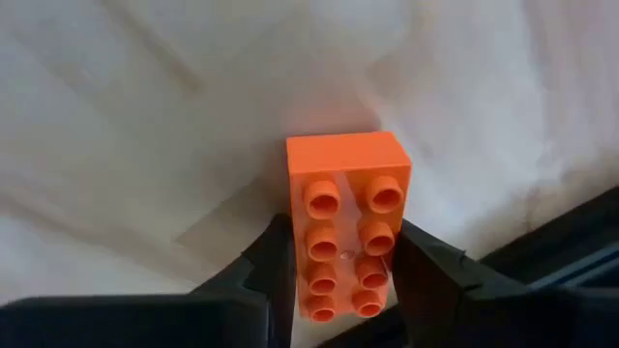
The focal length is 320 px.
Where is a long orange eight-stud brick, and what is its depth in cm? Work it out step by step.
Location: (346, 217)
Opposite edges: (293, 230), (401, 223)
Size in the image = √((401 − 293)² + (230 − 223)²) = 108 px
Actual size ≈ 3.1 cm
Depth = focal length × actual size ÷ size in the image = 320 × 3.1 ÷ 108 = 9.2 cm
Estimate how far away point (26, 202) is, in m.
0.10
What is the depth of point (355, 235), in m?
0.09
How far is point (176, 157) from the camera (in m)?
0.10
